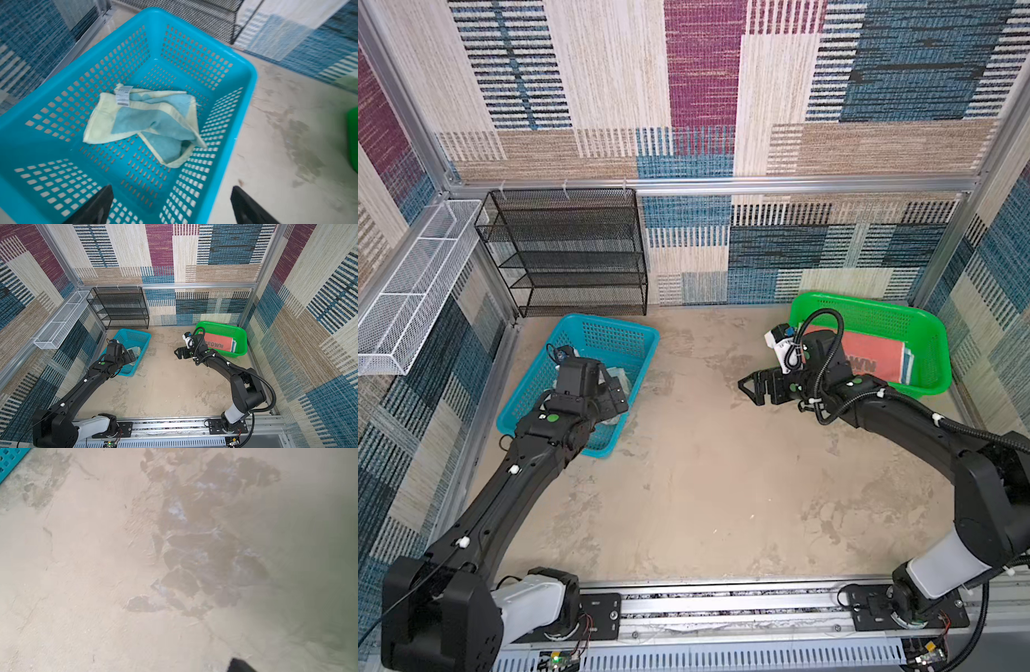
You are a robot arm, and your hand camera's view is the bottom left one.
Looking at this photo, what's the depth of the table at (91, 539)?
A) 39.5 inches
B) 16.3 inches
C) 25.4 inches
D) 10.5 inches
D
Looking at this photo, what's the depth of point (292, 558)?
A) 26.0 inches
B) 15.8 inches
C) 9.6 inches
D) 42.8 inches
C
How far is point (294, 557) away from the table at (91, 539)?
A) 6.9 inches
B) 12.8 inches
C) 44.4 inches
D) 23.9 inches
A
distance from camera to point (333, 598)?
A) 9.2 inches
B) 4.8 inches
A
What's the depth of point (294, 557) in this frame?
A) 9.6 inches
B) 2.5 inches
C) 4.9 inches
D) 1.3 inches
A
